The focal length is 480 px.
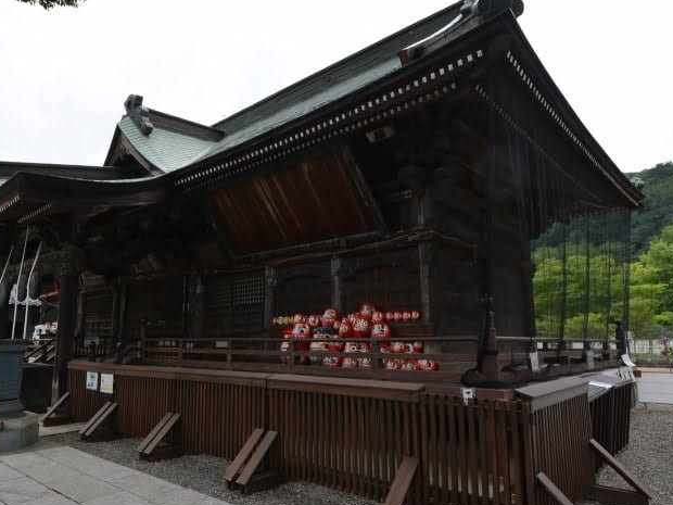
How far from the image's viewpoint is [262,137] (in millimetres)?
7688

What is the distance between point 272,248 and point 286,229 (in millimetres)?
601

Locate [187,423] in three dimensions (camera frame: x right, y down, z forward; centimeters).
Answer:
(-229, 260, 696)

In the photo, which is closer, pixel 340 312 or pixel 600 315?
pixel 340 312

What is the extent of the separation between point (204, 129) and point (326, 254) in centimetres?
834

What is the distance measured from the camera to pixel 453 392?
4.49 meters

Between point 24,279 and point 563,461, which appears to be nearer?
point 563,461

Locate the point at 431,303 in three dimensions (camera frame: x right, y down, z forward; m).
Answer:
(1.41, 0.79, 7.44)

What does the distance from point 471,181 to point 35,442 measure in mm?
8663

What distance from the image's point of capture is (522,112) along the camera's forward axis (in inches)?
267

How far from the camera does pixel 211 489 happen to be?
534 cm

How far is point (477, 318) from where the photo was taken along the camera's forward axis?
8841mm

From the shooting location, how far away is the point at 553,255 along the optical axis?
1181 centimetres

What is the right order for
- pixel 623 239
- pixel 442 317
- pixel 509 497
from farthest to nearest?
pixel 623 239 > pixel 442 317 > pixel 509 497

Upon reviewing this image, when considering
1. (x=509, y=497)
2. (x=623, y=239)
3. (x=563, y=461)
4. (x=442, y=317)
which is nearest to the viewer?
(x=509, y=497)

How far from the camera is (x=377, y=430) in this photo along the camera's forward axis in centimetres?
502

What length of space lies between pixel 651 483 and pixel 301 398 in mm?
4543

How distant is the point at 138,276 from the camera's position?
39.1 ft

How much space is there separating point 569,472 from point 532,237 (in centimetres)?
736

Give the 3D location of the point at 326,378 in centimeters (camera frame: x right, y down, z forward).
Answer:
(-14, 147, 553)

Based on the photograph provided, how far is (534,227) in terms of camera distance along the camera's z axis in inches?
446

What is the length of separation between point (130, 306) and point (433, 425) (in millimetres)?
10126

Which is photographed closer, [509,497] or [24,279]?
[509,497]
